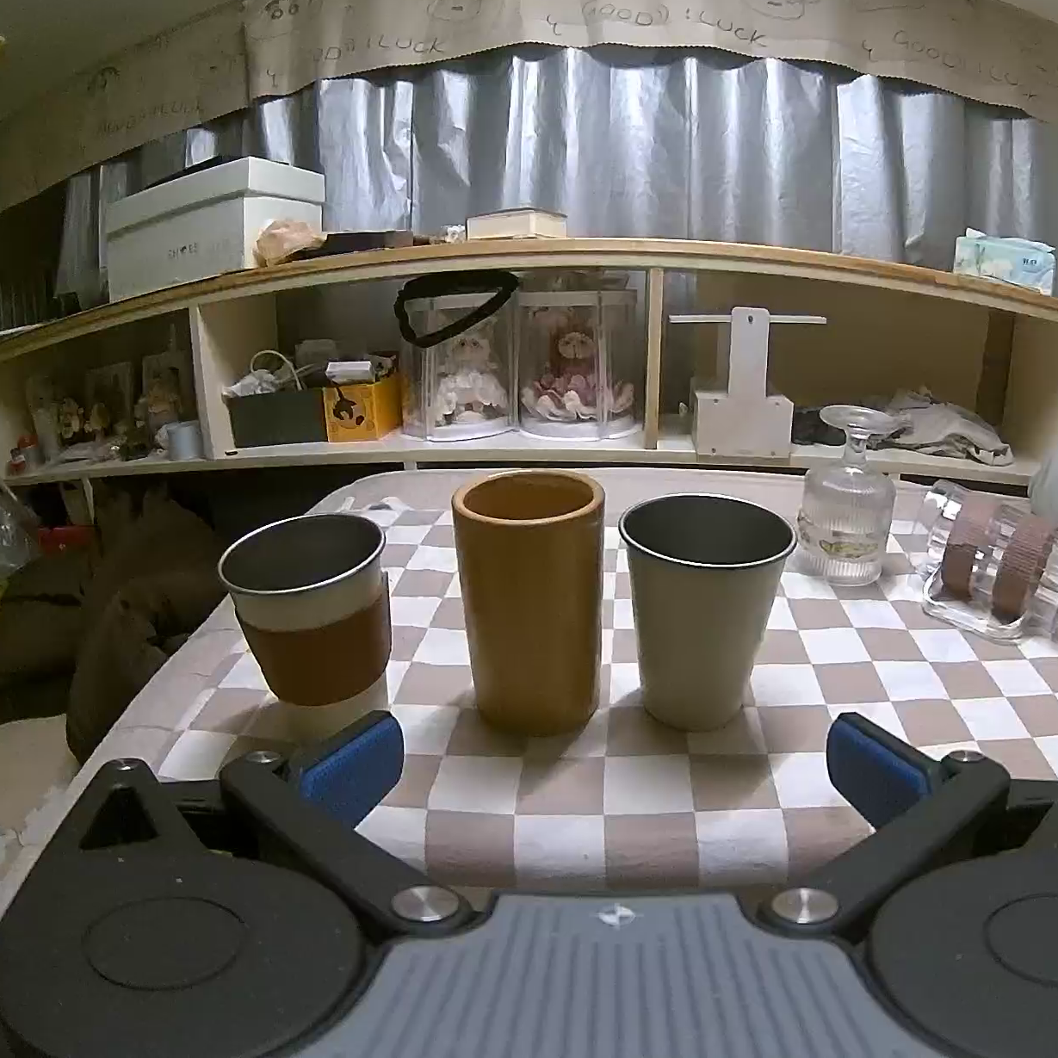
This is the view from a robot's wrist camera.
The tall tan cup at (530, 597) less wide than 80 mm? True or false?
Answer:
true
Let me know the depth of the grey steel cup at (702, 606). (Unit: mm)
Answer:
about 281 mm
Please compute the straight-line distance between the brown sleeve at (318, 659) and the tall tan cup at (530, 597). (Unit: mm)
Answer:
about 102 mm
Estimate the physical length of the grey steel cup at (702, 606) from the picture. (Unit: mm)
Answer:
about 120 mm
Measure the width of the grey steel cup at (702, 606) from the image. (Unit: mm)
Answer:
about 67 mm
How long is the tall tan cup at (530, 597) in actual size (mm)?
Answer:
about 134 mm
